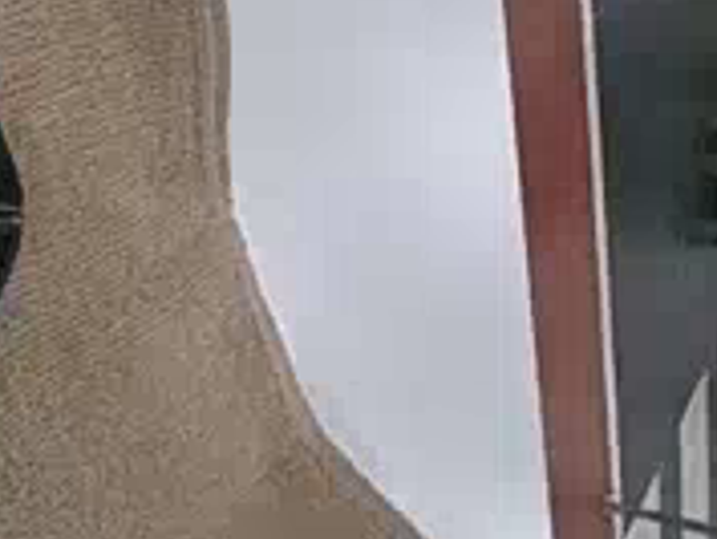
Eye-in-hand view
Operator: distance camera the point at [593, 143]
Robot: 3.04 metres
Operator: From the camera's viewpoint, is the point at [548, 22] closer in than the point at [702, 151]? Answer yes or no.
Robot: Yes
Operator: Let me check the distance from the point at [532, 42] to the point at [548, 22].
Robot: 0.14 metres
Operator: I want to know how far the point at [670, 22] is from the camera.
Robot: 3.80 metres
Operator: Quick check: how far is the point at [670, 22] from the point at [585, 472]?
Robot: 1.96 metres
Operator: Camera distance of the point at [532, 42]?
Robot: 2.54 metres
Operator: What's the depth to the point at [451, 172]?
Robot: 0.40 metres
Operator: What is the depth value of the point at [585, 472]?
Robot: 3.25 metres
